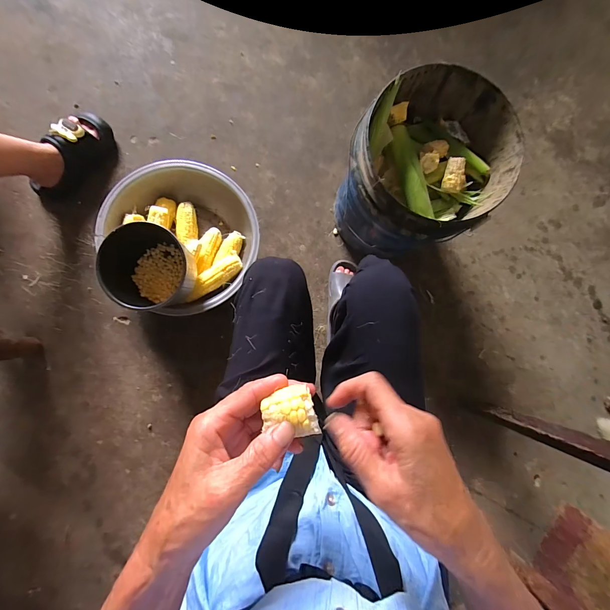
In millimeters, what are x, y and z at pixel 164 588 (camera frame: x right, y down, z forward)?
(-95, 193, 210)

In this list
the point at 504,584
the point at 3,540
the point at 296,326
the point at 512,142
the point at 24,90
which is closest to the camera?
the point at 504,584

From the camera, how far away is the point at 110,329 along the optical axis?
78.8cm

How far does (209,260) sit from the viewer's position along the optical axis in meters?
0.78

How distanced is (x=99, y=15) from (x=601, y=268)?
1636 millimetres

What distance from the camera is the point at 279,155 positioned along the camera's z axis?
34.12 inches

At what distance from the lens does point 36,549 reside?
28.60 inches

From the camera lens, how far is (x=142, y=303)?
69.6cm

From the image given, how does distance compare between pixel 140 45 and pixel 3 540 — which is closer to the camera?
pixel 3 540

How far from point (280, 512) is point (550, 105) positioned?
1.28 metres

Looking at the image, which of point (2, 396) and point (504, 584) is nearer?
point (504, 584)

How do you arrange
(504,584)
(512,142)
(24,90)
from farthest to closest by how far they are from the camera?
(24,90)
(512,142)
(504,584)

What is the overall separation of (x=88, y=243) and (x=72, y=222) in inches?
2.44

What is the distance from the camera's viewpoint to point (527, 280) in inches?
36.30

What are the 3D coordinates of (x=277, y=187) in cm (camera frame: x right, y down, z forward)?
(-7.6, -32.5, 86.0)

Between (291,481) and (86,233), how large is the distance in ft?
2.60

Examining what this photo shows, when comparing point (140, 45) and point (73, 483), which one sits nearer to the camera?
point (73, 483)

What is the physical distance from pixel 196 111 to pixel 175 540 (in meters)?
0.97

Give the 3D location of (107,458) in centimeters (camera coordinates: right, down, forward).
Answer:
(-48.6, 37.7, 76.2)

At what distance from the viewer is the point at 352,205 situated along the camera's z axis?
68.1 centimetres

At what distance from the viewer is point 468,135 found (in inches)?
25.91

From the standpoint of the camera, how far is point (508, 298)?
910mm

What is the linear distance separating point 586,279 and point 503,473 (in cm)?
63.8
